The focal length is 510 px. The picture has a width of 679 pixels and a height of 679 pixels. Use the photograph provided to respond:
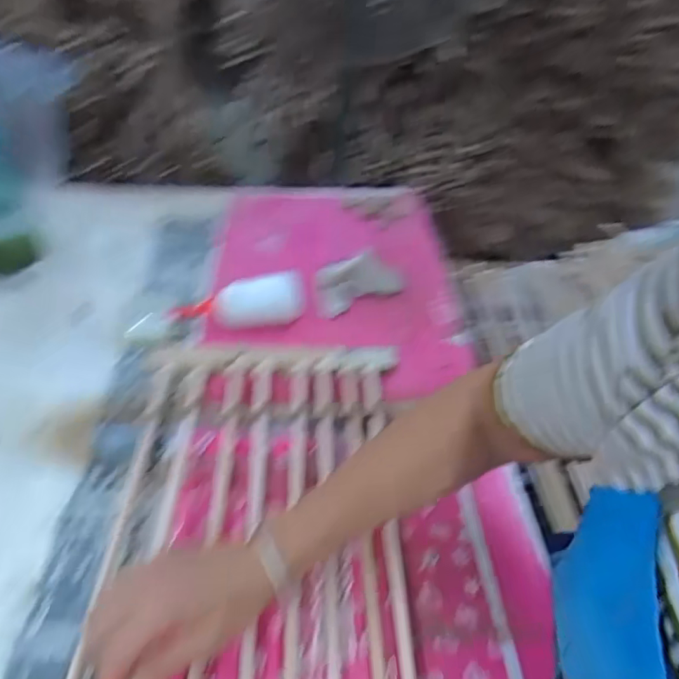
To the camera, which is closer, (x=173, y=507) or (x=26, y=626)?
(x=26, y=626)

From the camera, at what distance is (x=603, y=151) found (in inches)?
59.65

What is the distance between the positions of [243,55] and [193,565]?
1.368m

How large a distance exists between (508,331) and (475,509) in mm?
709

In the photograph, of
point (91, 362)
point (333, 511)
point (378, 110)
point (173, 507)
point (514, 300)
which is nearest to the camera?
point (333, 511)

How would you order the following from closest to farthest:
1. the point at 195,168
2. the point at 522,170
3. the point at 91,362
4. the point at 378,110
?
1. the point at 91,362
2. the point at 378,110
3. the point at 522,170
4. the point at 195,168

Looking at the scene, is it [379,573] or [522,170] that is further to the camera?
[522,170]

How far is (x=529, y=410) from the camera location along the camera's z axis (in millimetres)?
345

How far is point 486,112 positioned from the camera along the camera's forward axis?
139.3cm

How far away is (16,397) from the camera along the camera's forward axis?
560 mm

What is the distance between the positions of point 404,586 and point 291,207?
64.2 centimetres

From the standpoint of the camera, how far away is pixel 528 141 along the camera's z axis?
145.8 cm

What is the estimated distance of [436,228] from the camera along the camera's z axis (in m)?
1.596

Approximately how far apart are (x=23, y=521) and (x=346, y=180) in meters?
1.327

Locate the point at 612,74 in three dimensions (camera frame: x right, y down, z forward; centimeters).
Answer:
(74.3, -72.1, 138.1)

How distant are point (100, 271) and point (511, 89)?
1.169 meters

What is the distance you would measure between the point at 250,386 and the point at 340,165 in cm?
112.1

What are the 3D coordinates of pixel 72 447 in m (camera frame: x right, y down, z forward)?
(-0.281, 0.113, 0.533)

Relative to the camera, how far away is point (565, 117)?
4.667ft

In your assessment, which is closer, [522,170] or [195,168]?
[522,170]

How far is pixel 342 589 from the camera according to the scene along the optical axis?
432mm

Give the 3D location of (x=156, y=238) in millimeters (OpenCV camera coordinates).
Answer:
(-280, -155, 778)

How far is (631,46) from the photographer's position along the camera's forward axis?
1.338 metres
